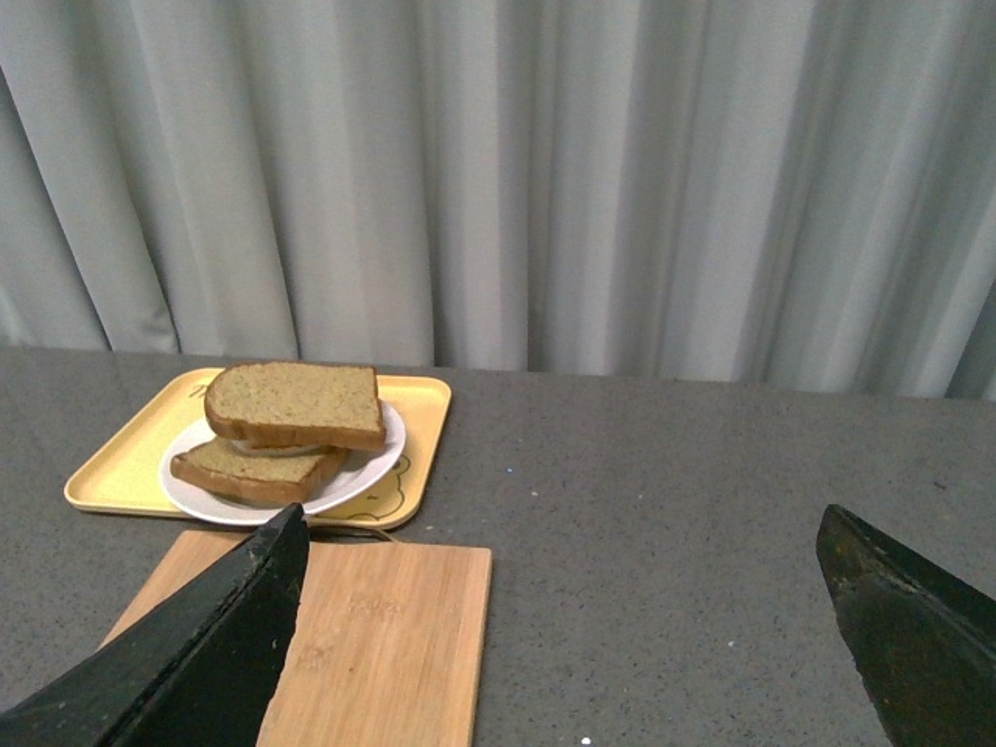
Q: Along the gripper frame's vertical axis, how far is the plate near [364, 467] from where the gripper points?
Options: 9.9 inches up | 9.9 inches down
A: 9.9 inches down
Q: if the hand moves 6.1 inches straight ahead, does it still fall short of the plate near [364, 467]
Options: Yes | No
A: Yes
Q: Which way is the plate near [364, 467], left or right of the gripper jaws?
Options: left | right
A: left
